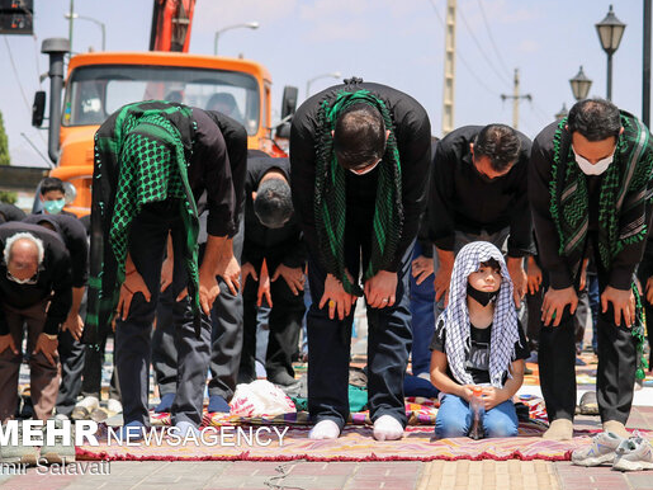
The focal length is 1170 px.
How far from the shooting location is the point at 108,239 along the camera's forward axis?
18.4 ft

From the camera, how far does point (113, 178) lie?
18.5 feet

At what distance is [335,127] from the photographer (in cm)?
537

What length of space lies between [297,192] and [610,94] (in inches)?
494

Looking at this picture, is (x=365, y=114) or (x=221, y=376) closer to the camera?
(x=365, y=114)

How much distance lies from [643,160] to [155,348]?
133 inches

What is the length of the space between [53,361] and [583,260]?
3.40 metres

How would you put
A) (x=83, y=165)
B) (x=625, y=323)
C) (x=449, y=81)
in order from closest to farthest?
(x=625, y=323)
(x=83, y=165)
(x=449, y=81)

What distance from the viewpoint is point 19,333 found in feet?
23.9

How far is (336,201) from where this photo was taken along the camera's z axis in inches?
225

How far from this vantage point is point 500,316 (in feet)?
20.0

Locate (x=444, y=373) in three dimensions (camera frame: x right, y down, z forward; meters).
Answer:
(0.61, 0.67, 6.11)

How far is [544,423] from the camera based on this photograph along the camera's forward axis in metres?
6.36

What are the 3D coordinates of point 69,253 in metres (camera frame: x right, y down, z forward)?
(-1.58, 0.05, 7.26)

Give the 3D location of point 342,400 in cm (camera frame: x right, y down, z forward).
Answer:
(8, 80, 605)

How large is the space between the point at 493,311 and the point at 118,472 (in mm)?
2155

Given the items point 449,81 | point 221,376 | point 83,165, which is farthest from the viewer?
point 449,81

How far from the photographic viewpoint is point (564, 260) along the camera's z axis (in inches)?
227

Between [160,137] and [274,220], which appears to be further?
[274,220]

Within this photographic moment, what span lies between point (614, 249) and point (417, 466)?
59.2 inches

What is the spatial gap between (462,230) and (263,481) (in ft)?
10.1

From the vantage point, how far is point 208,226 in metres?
5.99

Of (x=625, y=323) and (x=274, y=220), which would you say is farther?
(x=274, y=220)
